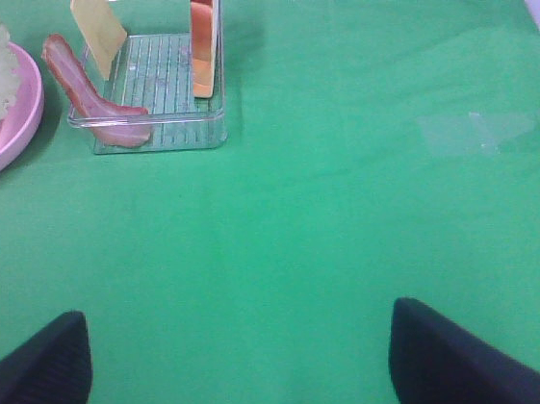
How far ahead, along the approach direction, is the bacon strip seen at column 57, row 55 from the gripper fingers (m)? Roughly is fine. 0.30 m.
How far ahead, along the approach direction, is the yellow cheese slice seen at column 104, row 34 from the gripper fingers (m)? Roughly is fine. 0.41 m.
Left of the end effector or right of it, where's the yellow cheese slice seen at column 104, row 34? Left.
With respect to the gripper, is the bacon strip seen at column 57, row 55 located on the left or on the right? Left.
